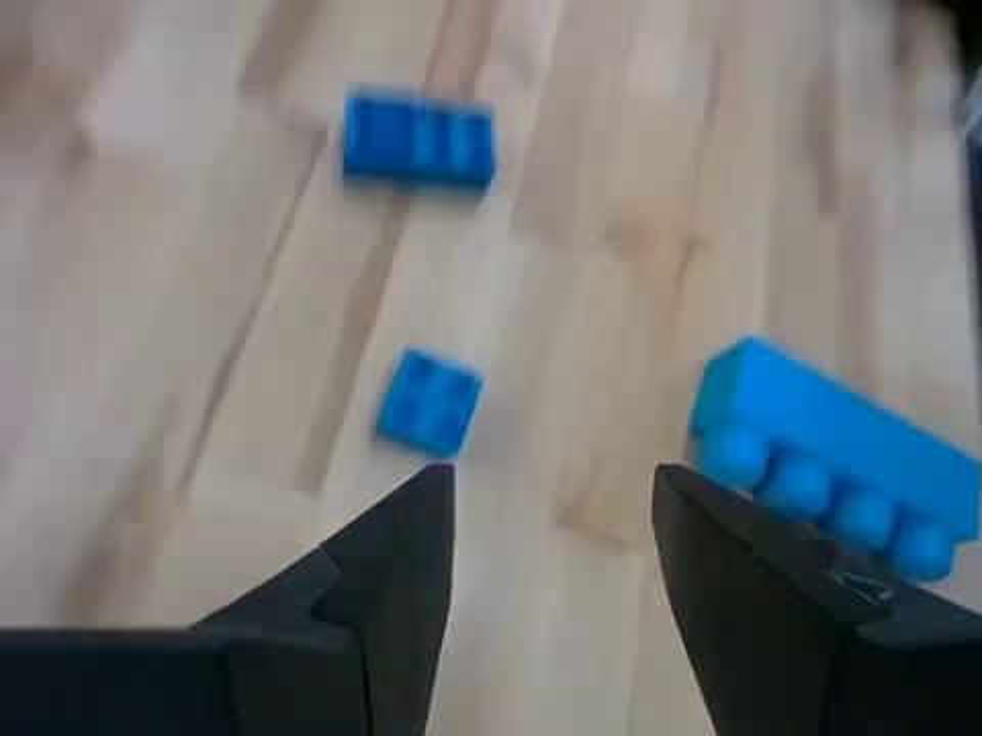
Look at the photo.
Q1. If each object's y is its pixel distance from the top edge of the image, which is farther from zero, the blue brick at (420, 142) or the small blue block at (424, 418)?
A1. The small blue block

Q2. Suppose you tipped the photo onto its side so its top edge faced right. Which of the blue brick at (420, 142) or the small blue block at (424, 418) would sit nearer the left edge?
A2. The small blue block

